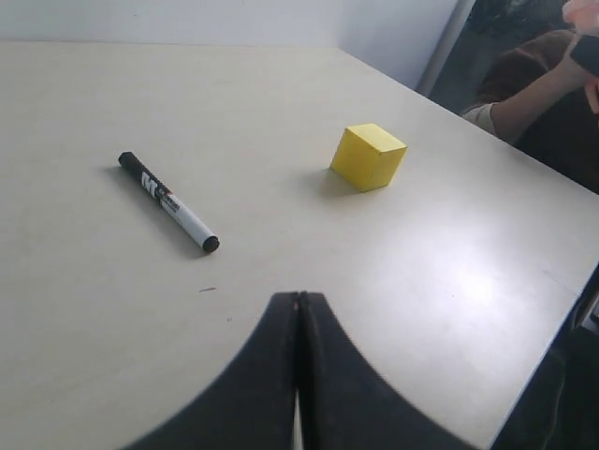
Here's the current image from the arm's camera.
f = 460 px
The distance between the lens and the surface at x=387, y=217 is 0.539 meters.
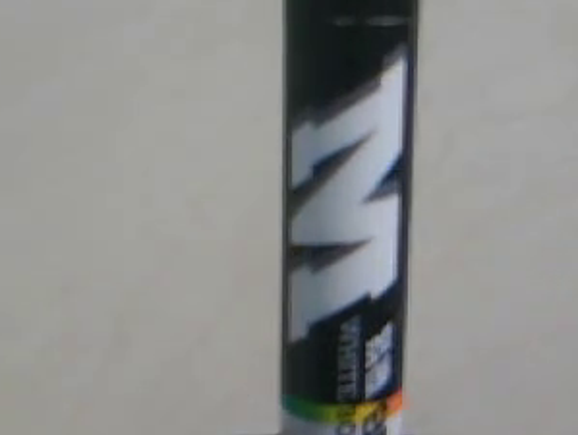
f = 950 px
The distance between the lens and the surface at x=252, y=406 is 0.254 meters.
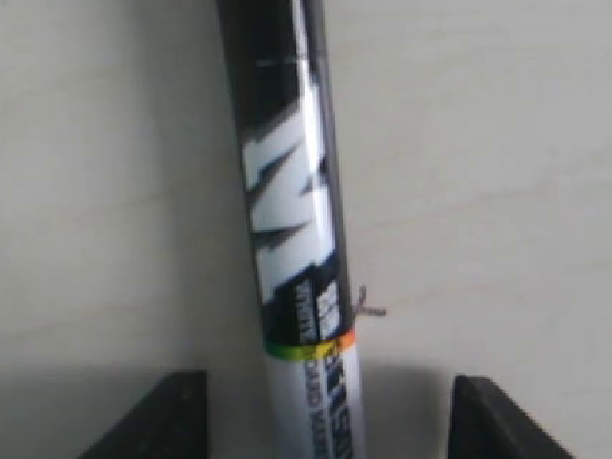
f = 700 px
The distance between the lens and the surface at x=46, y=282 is 0.118 meters.
